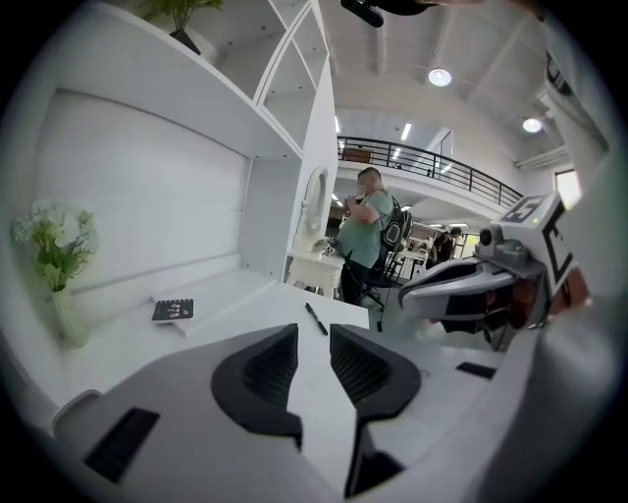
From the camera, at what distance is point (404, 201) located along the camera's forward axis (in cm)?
468.5

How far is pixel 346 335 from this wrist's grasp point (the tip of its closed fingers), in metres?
0.024

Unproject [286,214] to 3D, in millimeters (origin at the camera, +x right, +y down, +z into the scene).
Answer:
(-106, -146, 562)

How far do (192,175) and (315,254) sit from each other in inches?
39.68

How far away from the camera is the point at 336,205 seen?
5744 millimetres

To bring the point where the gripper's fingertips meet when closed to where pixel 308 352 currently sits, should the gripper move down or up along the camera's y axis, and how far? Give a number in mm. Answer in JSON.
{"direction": "down", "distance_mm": 175}

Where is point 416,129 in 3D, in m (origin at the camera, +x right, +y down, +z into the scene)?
(3.399, -4.050, 3.437)

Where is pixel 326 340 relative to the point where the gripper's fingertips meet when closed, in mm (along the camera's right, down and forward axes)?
(25, 173, 235)

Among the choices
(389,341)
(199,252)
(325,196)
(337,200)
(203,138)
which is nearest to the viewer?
(389,341)

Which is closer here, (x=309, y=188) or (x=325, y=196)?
(x=309, y=188)

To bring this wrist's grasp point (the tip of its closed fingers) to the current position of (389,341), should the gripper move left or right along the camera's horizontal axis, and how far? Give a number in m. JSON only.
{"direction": "right", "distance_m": 0.035}

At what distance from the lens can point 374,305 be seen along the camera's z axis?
2212mm

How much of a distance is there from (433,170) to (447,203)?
1.029 metres

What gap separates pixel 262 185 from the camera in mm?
572

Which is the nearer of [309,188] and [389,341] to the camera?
[389,341]

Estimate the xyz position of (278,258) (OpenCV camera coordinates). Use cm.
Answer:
(-14.5, 2.9, 60.2)

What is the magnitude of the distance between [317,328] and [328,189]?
68.67 inches

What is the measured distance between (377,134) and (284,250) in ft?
17.921

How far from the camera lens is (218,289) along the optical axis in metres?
0.438

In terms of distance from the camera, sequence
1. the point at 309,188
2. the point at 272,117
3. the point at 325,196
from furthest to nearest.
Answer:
1. the point at 325,196
2. the point at 309,188
3. the point at 272,117

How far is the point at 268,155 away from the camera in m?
0.508

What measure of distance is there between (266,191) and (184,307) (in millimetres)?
498

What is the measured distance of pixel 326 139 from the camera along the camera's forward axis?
4.537 ft

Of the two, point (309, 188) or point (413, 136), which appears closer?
point (309, 188)

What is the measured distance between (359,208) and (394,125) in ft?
16.481

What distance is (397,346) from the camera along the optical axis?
63 millimetres

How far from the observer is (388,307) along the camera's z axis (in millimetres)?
2183
